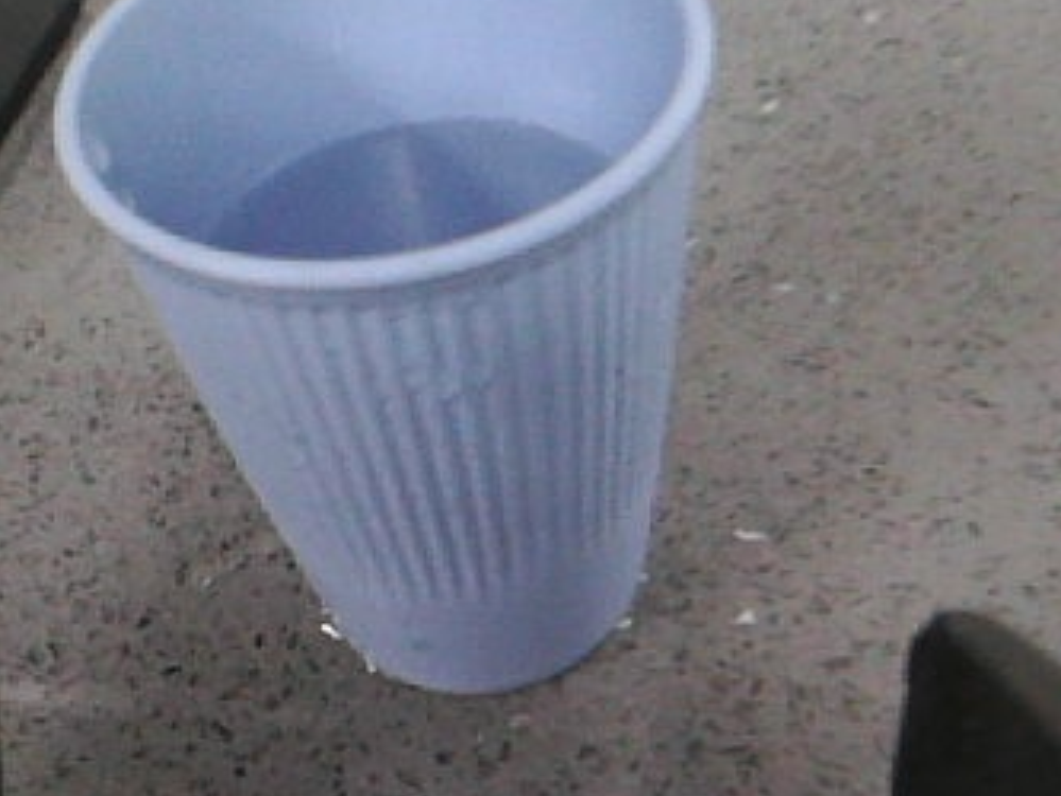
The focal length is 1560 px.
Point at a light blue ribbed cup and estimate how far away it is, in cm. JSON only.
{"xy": [377, 135], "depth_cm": 22.3}
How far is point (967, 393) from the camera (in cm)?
28.2
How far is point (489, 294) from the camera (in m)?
0.171
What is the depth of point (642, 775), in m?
0.237
